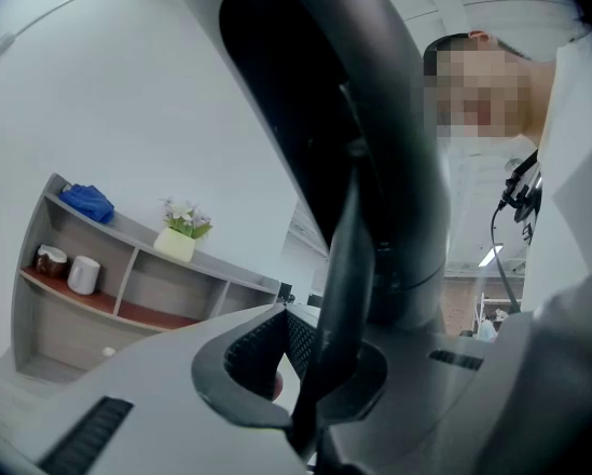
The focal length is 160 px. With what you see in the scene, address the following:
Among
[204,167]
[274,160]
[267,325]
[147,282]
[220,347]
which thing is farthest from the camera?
[274,160]

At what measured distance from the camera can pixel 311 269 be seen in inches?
141.50

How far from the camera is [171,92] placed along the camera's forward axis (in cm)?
41.1

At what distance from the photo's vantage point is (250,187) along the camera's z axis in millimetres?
745

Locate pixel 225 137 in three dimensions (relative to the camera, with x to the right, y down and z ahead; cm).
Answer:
(-32.2, -46.1, 63.0)

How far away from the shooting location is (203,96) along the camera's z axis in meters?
0.518

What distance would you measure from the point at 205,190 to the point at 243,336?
2.158ft

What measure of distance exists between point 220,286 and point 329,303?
0.577m

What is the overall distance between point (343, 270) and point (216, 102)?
0.918m

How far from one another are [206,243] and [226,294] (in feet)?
0.762

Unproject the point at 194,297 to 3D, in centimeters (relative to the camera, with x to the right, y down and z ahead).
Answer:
(-38.8, 24.1, 55.3)

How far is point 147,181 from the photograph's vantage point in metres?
0.417

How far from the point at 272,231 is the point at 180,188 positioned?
0.486 metres

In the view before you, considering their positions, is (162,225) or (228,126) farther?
(228,126)

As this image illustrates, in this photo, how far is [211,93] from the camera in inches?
21.42

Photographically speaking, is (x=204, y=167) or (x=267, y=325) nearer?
(x=267, y=325)

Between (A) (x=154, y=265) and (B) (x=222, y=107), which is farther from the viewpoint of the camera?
(B) (x=222, y=107)

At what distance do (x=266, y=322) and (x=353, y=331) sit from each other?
5.3cm

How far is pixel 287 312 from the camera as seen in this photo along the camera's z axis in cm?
10.5

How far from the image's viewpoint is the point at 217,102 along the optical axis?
57.4cm

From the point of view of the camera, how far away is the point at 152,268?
44.0cm

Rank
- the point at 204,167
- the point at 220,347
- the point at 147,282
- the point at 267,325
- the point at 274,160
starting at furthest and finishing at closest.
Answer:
the point at 274,160
the point at 204,167
the point at 147,282
the point at 267,325
the point at 220,347

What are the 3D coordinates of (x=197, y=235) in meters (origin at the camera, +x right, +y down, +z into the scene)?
(-0.320, -0.001, 0.479)
